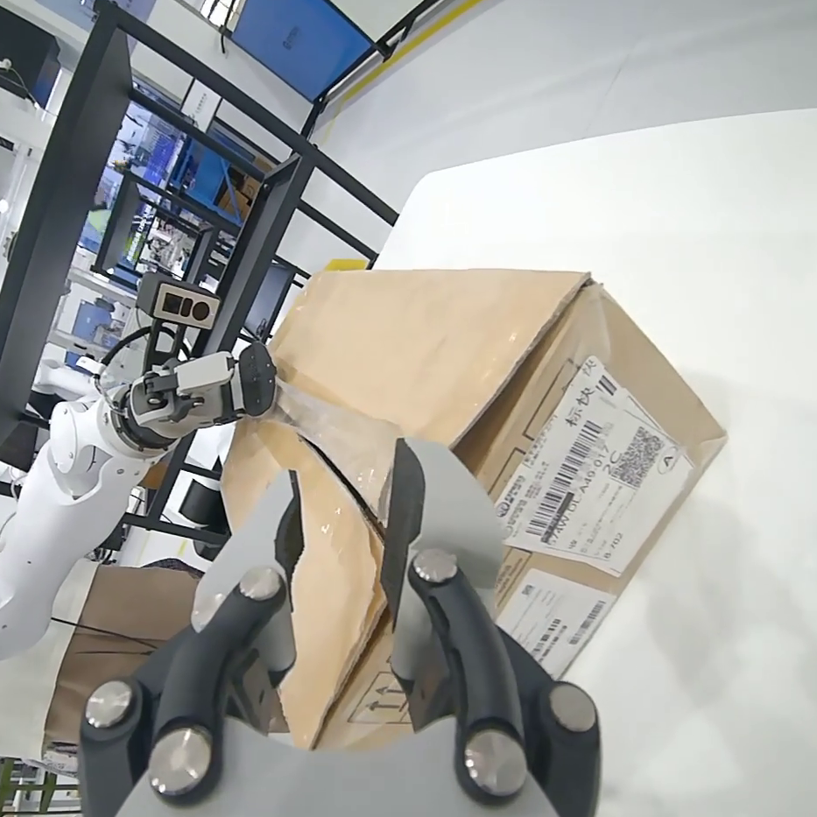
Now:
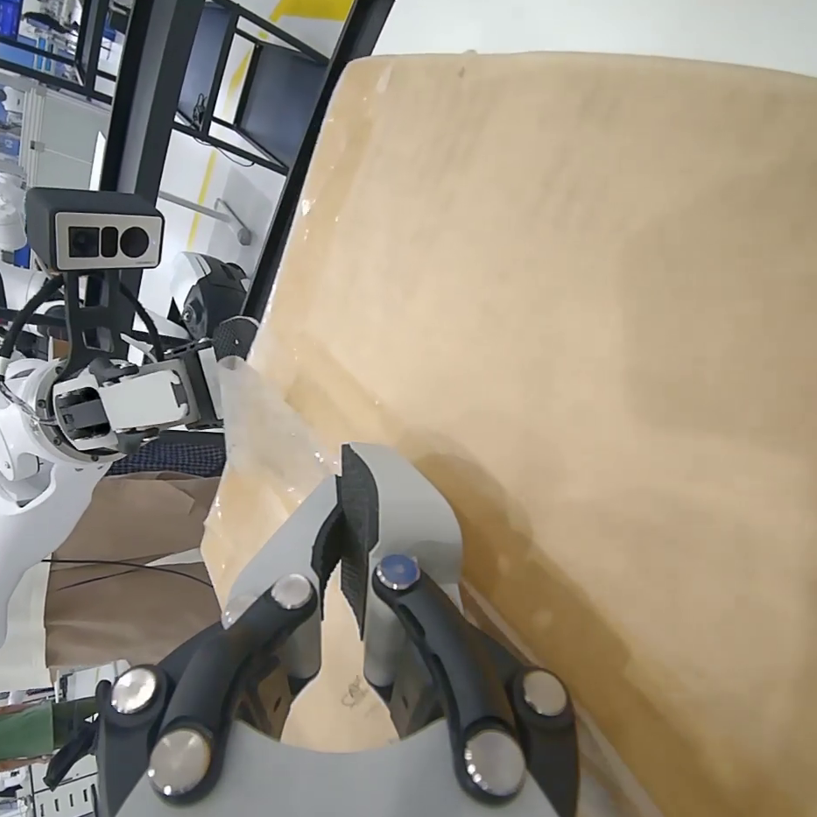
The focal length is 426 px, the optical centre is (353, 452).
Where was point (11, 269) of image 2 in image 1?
hidden
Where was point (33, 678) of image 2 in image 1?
[26, 741]
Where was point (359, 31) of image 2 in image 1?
hidden
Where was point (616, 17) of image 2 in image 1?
[458, 267]
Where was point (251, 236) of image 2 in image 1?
hidden
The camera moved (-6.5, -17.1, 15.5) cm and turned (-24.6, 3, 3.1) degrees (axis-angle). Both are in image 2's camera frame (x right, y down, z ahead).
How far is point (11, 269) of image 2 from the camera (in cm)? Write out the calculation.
Same point in image 1: hidden, so can't triangulate
Depth by eye ~ 133.5 cm
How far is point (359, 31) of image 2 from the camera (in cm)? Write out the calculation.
Same point in image 1: hidden, so can't triangulate
Depth by eye ~ 64.4 cm
